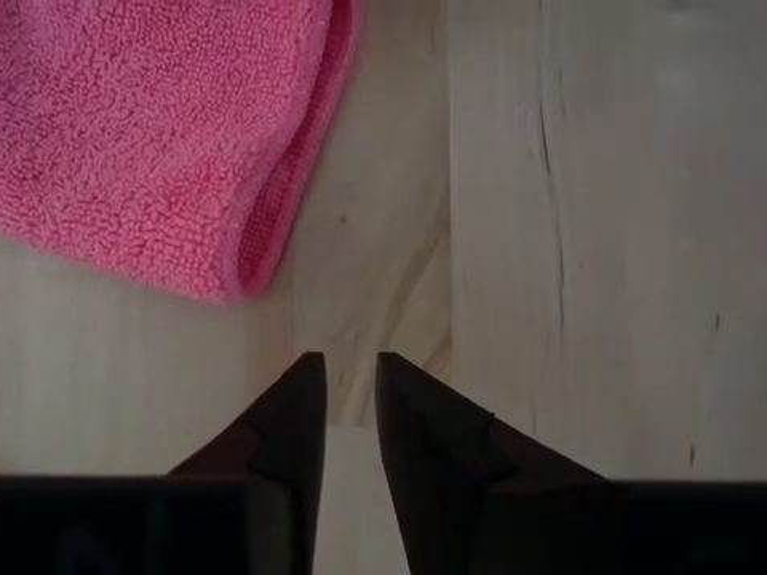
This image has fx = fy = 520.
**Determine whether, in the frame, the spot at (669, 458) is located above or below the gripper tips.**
Below.

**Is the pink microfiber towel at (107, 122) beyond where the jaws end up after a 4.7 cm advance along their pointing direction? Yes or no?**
Yes.

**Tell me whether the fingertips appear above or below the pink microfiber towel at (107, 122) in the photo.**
Below.

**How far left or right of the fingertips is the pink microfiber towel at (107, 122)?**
7.1 cm left.

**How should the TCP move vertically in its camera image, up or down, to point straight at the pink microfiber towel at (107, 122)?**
Up.

